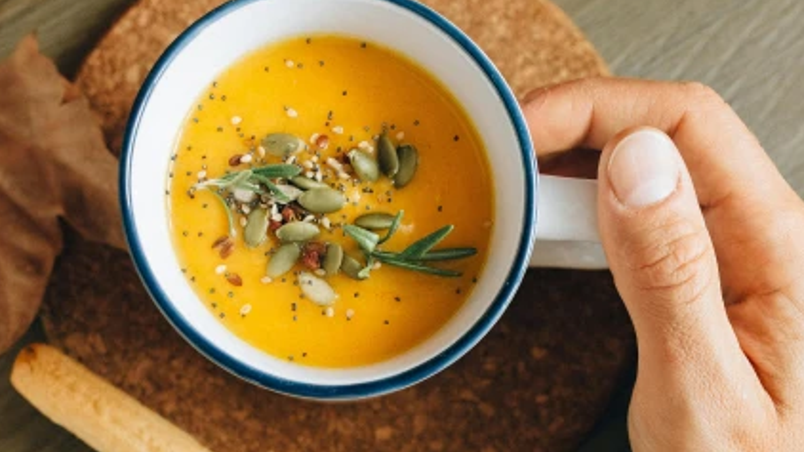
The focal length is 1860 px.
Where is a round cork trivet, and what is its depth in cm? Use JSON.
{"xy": [404, 428], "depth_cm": 53.3}
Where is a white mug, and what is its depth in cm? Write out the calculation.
Position in the image: (444, 58)
Edge pixels: (132, 115), (597, 241)
Size in the image = sqrt((597 - 132)^2 + (241 - 115)^2) = 482 px
True size: about 12.3 cm
Distance = focal length * true size / size in the image = 1860 * 12.3 / 482 = 47.5 cm
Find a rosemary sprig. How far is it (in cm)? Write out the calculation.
Position in the image: (410, 252)
Edge pixels: (345, 233), (475, 254)
Size in the image = sqrt((475 - 345)^2 + (254 - 233)^2) = 132 px
True size: about 3.4 cm
Distance = focal length * true size / size in the image = 1860 * 3.4 / 132 = 47.9 cm
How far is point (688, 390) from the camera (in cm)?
47.6
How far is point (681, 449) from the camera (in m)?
0.49
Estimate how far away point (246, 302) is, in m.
0.49
